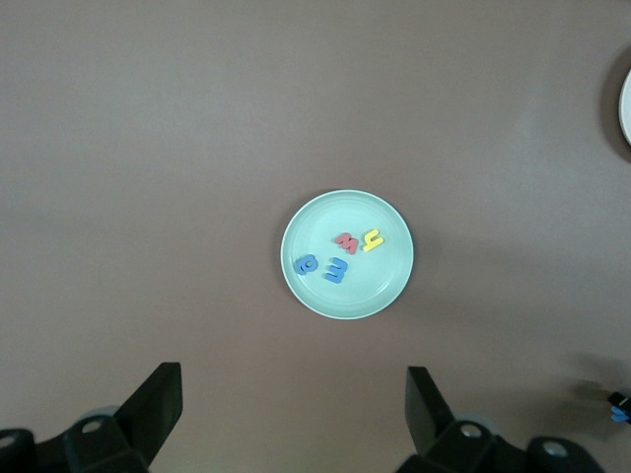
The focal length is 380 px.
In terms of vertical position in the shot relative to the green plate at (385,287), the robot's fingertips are further down.
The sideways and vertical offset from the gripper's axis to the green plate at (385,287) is 11.3 cm to the right and 4.8 cm down.
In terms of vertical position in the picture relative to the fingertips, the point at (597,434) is further down.
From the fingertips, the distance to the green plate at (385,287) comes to 44.6 cm.
